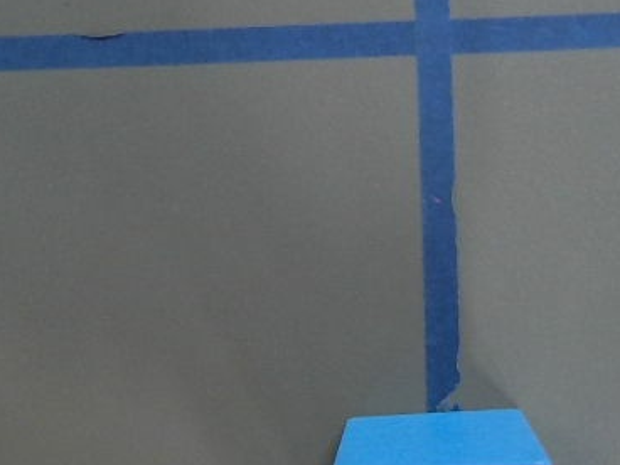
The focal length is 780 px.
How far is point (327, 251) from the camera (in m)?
0.23
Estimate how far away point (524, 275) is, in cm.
22.5
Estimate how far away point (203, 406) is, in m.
0.23
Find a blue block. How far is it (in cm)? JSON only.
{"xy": [491, 438], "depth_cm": 19.2}
